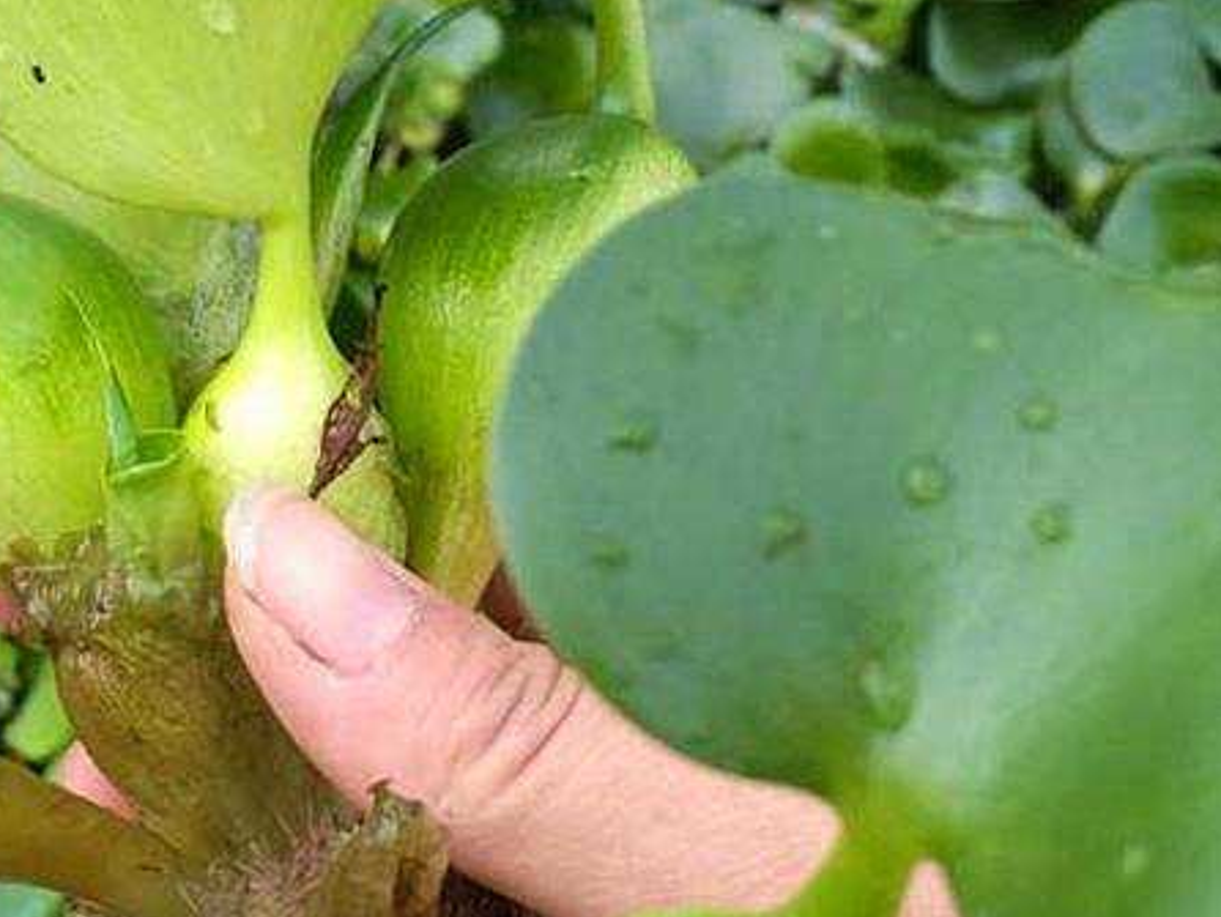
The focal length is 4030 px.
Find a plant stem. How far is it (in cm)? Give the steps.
Pixel: (272, 373)
Endpoints: (214, 518), (302, 198)
Span in pixels = sqrt((302 - 214)^2 + (518 - 198)^2) = 332 px
Real span: about 2.9 cm
Distance = focal length * real span / span in pixels = 4030 * 2.9 / 332 = 35.2 cm
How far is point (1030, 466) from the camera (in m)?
0.26
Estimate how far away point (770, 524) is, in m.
0.26
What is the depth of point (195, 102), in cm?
34.1
